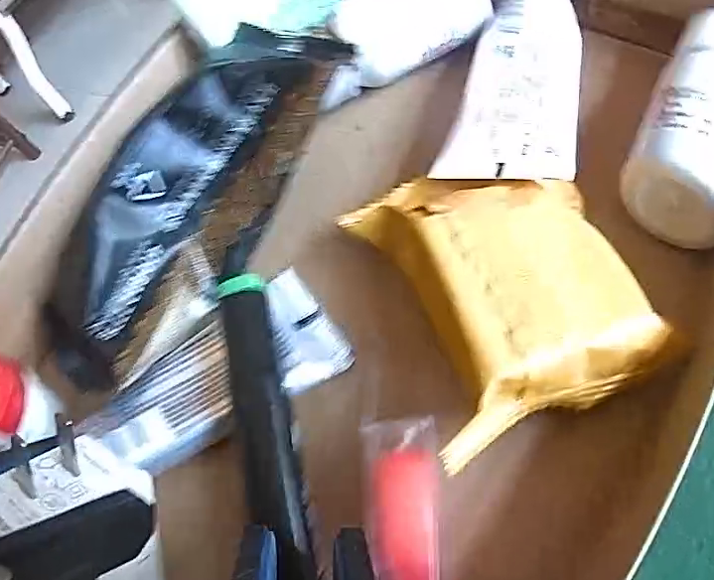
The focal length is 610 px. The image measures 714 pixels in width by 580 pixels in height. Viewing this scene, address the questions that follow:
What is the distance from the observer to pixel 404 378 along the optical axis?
6.36 inches

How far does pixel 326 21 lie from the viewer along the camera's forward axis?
0.644ft

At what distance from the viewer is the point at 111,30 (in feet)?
5.791

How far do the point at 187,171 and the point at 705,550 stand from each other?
17.4 cm

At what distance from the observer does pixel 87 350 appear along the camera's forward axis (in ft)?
0.544

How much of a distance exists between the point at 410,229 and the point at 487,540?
0.077 m

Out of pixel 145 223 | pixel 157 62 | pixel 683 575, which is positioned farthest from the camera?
pixel 157 62

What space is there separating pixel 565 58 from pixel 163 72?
139 mm

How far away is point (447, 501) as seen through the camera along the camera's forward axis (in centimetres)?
14.4

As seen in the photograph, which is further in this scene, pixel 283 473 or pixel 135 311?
pixel 135 311

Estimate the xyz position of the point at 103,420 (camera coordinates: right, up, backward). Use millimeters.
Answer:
(-69, -35, -157)

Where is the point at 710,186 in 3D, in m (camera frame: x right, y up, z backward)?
(0.085, 0.028, -0.132)

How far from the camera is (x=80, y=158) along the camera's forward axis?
19.9 cm

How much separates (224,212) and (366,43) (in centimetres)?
7.2

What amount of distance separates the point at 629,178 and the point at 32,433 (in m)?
0.184

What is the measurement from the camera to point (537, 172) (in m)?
0.150

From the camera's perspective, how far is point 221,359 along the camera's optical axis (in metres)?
0.164

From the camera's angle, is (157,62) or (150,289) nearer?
(150,289)

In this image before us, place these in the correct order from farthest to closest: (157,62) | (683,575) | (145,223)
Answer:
(157,62) > (145,223) > (683,575)

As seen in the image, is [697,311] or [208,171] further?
[208,171]

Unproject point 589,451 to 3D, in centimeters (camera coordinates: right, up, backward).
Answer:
(5.7, -3.7, -13.9)

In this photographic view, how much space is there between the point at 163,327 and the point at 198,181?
0.044 meters

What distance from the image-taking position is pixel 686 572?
0.121 m
